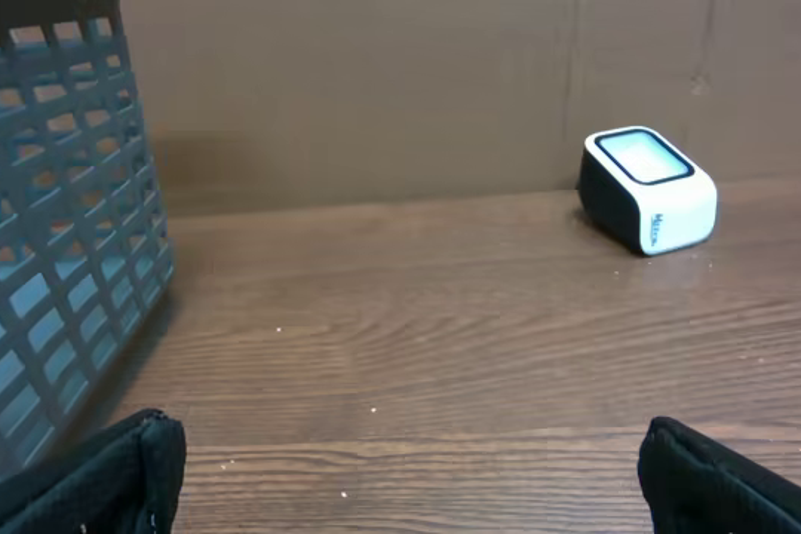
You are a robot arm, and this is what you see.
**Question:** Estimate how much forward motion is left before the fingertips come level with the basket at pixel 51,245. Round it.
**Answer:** ~17 cm

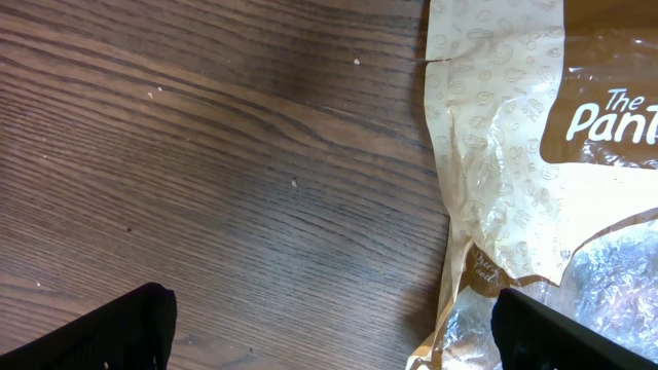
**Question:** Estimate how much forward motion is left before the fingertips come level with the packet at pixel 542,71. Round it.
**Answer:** ~5 cm

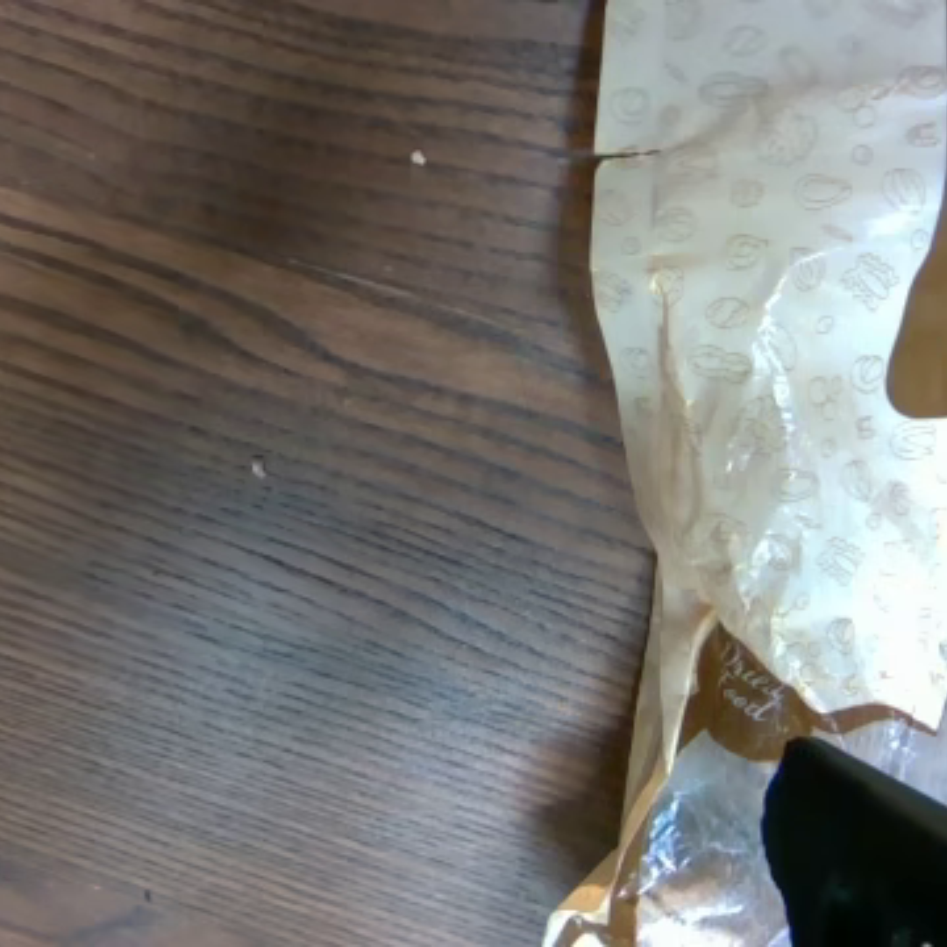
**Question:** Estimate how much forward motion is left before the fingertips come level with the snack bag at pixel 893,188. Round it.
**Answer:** ~5 cm

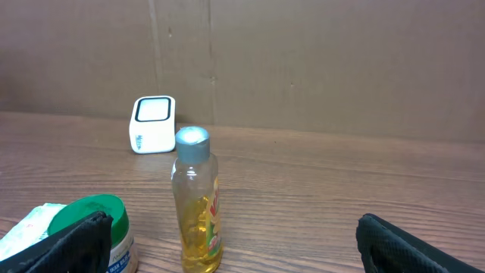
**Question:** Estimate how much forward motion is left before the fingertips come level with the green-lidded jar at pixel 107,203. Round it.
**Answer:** ~13 cm

